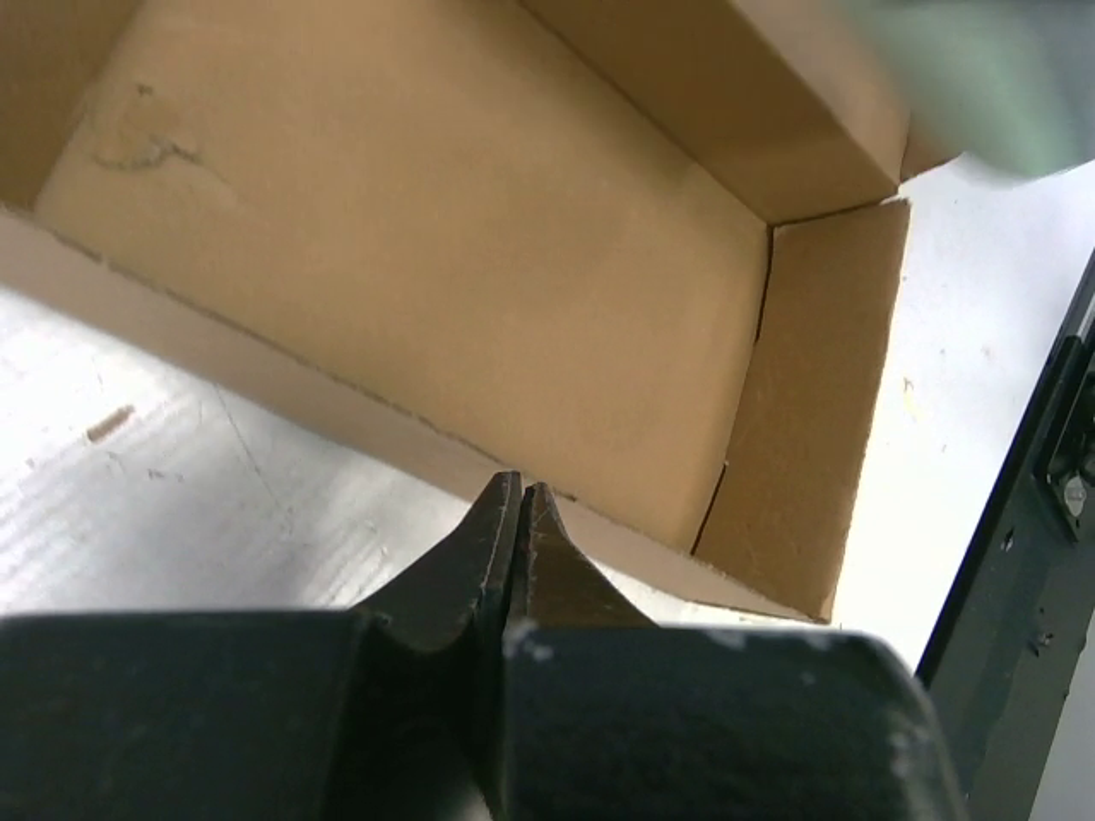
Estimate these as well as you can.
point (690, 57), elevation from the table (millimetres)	39
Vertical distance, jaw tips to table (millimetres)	76
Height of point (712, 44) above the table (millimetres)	49
